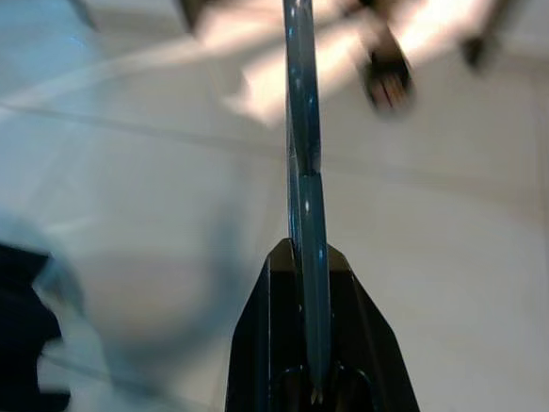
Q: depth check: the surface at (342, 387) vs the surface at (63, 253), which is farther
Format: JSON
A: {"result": "surface at (63, 253)"}
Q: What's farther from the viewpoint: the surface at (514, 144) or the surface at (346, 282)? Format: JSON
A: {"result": "surface at (514, 144)"}
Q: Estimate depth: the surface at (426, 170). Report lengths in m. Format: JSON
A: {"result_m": 0.875}
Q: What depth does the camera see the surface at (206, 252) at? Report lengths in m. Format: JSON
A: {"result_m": 0.823}
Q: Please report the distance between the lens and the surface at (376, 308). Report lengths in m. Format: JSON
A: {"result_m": 0.077}
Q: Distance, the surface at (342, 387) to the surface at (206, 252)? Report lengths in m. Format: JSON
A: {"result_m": 0.774}
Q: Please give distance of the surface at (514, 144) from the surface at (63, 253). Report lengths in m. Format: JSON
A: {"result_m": 1.054}
